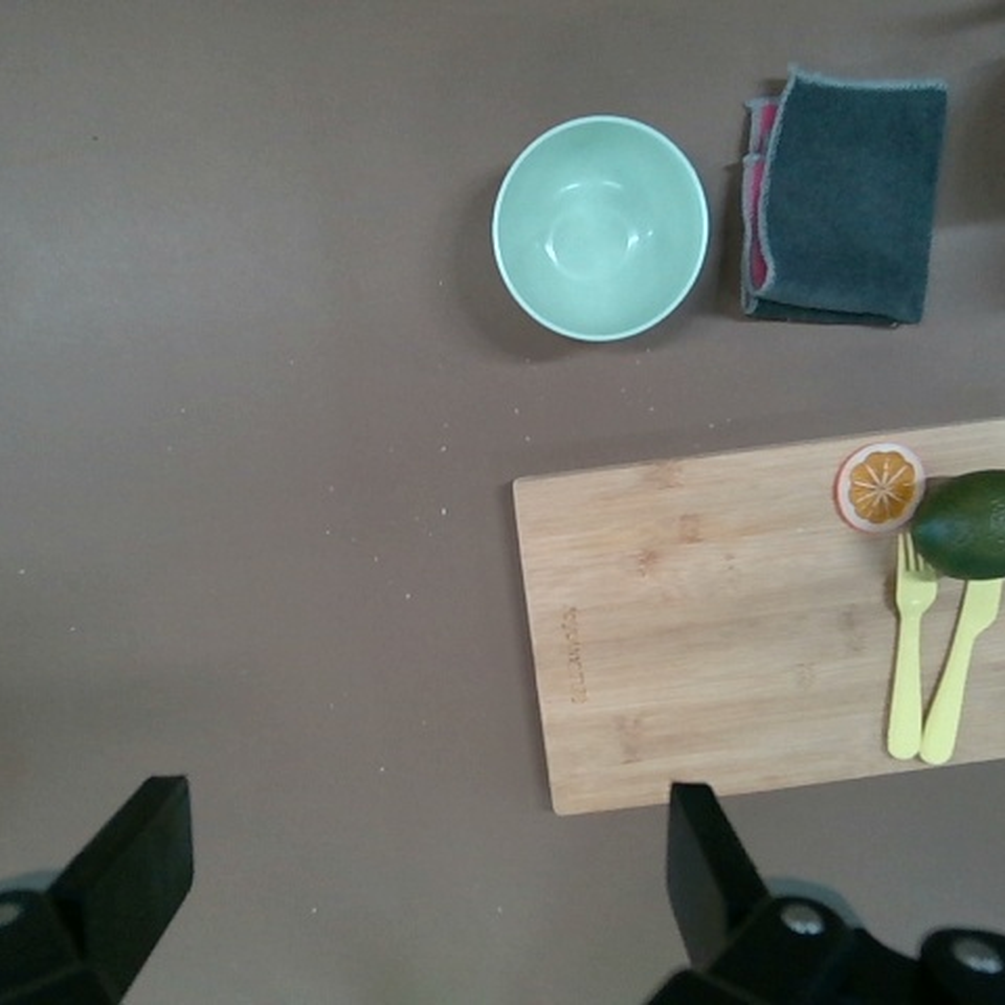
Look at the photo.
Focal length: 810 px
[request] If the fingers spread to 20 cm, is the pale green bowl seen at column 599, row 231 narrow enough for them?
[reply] yes
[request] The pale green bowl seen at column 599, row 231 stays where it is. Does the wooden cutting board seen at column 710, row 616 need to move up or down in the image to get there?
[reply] up
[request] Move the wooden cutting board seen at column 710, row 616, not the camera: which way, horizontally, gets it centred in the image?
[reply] left
